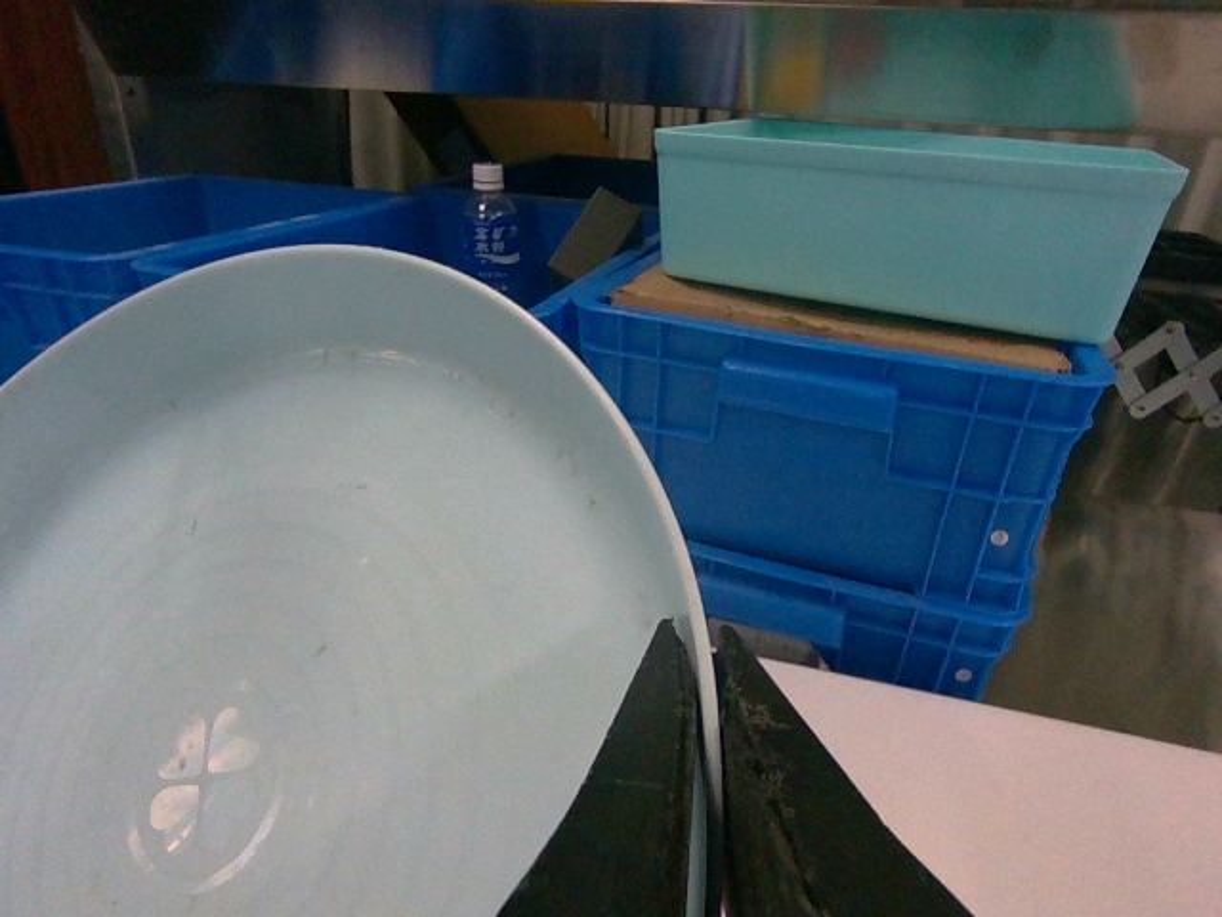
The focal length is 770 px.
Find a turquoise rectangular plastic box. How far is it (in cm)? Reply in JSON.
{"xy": [917, 213], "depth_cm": 46.9}
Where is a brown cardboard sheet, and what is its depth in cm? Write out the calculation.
Position in the image: (841, 316)
Edges: (625, 284), (1063, 351)
Size in the image = sqrt((1063 - 625)^2 + (351 - 284)^2) = 443 px
Actual size ≈ 28.1 cm
Distance from the camera = focal length * actual size / size in the image = 770 * 28.1 / 443 = 48.8 cm
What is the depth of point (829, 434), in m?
0.469
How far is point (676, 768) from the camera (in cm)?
7.3
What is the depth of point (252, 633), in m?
0.132
